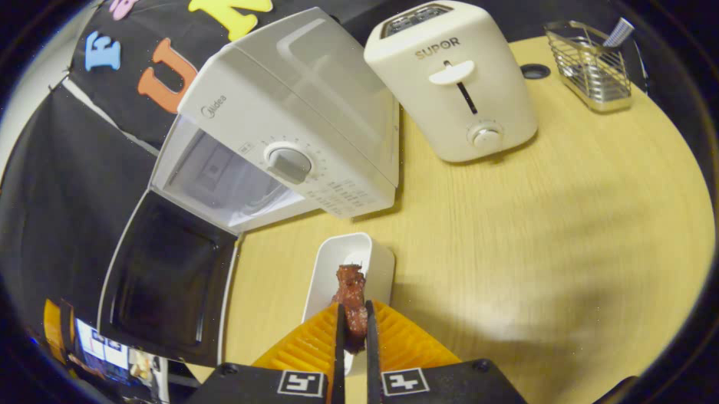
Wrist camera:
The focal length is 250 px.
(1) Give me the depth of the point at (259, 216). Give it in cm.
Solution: 40 centimetres
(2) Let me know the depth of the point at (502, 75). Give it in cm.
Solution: 15 centimetres
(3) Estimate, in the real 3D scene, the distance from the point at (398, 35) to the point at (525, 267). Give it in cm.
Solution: 24 centimetres
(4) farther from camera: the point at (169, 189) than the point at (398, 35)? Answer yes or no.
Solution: yes
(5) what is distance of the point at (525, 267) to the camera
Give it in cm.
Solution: 16 centimetres
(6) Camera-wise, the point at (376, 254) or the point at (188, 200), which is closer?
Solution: the point at (376, 254)
